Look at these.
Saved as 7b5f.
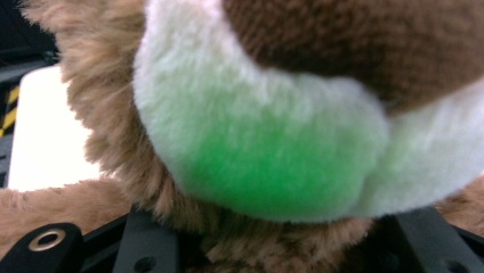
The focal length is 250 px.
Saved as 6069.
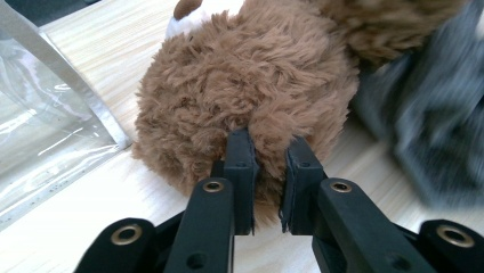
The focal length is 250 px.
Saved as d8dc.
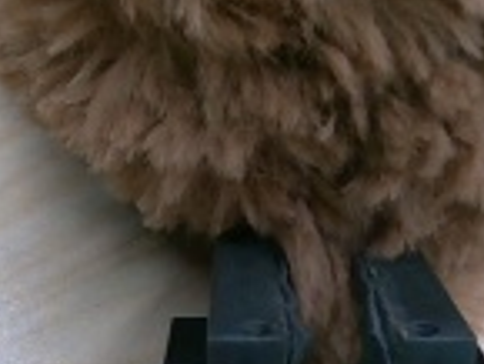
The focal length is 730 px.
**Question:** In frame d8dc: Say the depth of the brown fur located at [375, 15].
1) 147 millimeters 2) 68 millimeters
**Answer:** 2)

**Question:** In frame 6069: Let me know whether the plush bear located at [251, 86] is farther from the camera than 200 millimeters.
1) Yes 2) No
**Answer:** 2)

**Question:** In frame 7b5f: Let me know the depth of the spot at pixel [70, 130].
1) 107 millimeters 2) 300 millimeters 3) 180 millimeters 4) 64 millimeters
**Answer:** 2)

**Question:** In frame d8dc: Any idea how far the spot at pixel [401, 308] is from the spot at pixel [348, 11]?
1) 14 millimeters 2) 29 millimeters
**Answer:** 2)

